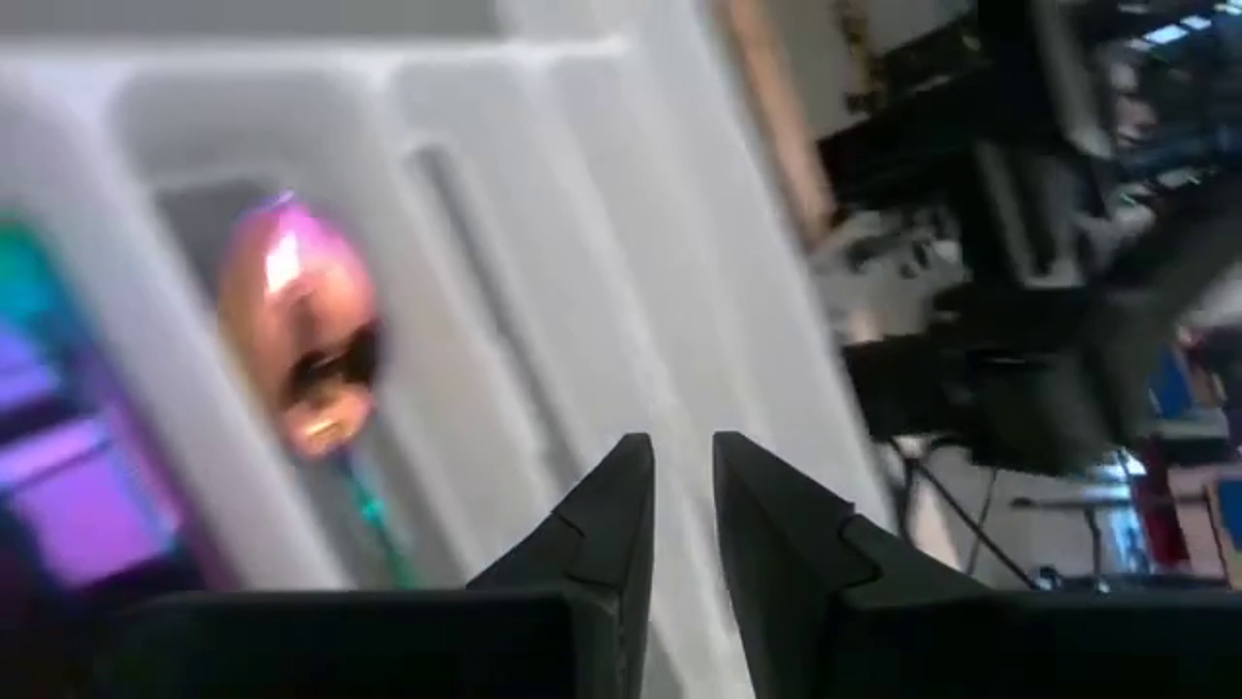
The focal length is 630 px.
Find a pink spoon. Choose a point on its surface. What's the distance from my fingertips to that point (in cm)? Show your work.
Where the fingertips would meet: at (684, 465), depth ~ 11.0 cm
Pink spoon: at (301, 340), depth ~ 14.7 cm
Ahead = object depth - fingertip depth = 14.7 - 11.0 = 3.7 cm
Right of the fingertips ~ -8.6 cm
Down from the fingertips ~ -2.3 cm
Straight-line distance = sqrt(ahead**2 + right**2 + down**2) = sqrt(3.7**2 + (-8.6)**2 + (-2.3)**2) = 9.6 cm
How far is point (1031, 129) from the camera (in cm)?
66.3
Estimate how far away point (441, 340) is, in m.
0.18
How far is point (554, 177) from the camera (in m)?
0.20
